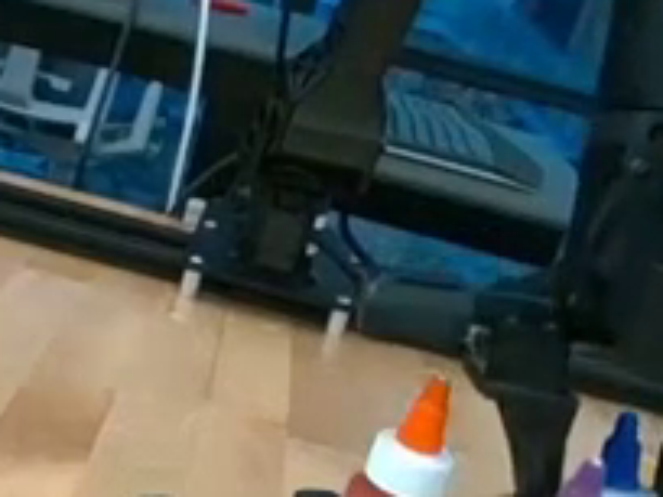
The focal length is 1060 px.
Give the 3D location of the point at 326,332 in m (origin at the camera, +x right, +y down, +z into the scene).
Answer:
(-0.006, 0.060, 0.756)

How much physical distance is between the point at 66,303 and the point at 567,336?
1.281ft

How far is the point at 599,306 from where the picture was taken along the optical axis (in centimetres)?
34.5

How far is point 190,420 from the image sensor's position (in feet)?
1.81

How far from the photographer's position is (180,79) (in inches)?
43.04

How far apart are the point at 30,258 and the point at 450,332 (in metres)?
0.45

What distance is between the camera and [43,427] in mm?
493

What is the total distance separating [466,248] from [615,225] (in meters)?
0.83

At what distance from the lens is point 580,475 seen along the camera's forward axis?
1.091ft

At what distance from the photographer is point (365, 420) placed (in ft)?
2.06

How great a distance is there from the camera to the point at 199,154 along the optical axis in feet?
3.52

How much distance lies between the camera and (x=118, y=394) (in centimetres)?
55.2

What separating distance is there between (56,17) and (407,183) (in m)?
0.40

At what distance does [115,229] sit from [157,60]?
334 mm

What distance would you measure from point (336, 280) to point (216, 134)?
0.35 m

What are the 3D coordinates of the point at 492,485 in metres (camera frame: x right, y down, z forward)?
(0.085, 0.129, 0.584)

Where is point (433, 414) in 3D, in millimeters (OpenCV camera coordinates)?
(32, 55, 356)

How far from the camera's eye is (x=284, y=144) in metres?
0.72
